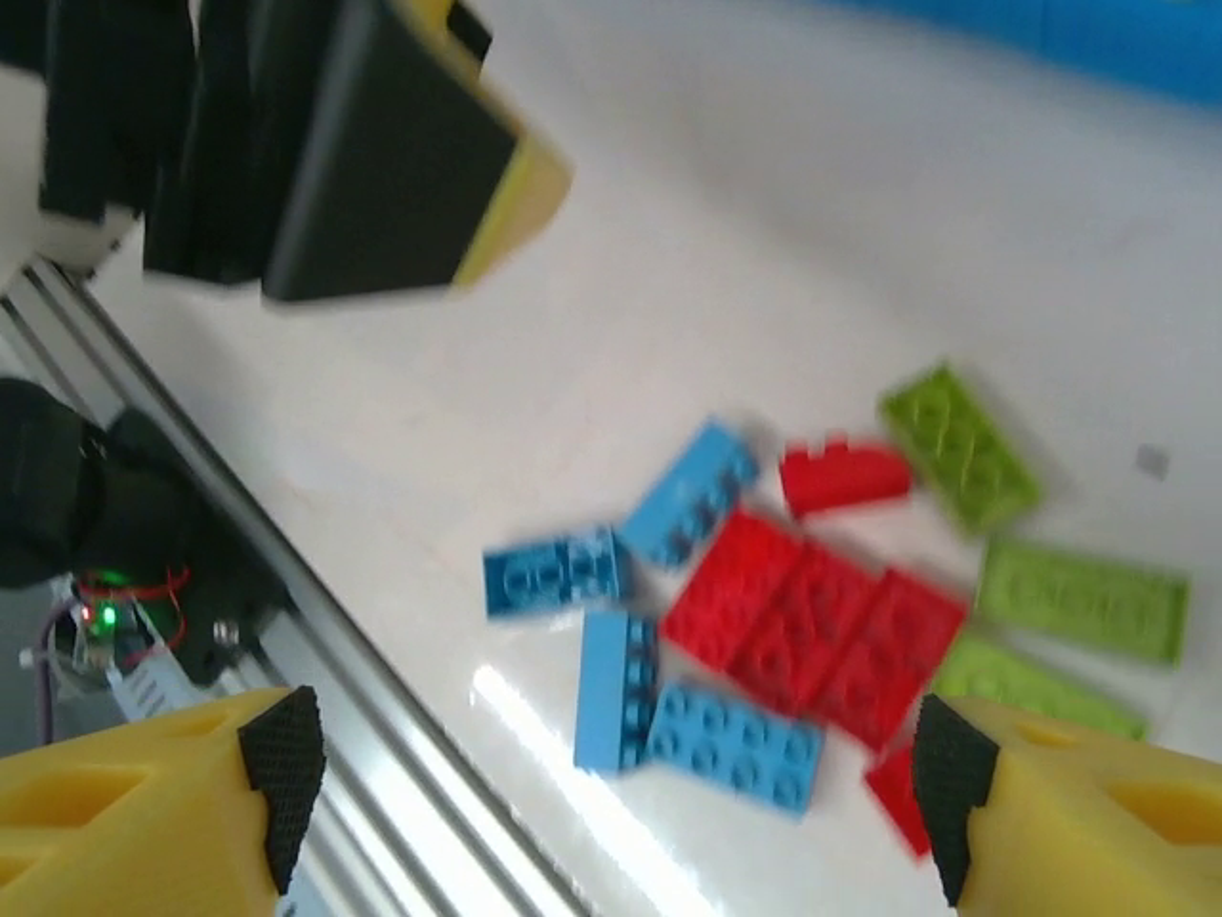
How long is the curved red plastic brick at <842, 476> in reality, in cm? 4.5
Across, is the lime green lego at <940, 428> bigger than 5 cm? No.
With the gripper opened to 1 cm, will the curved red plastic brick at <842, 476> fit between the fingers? No.
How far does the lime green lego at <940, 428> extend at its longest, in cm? 6.4
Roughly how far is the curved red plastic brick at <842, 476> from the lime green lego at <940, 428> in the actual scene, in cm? 4.3
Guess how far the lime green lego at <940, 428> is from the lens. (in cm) 29.0
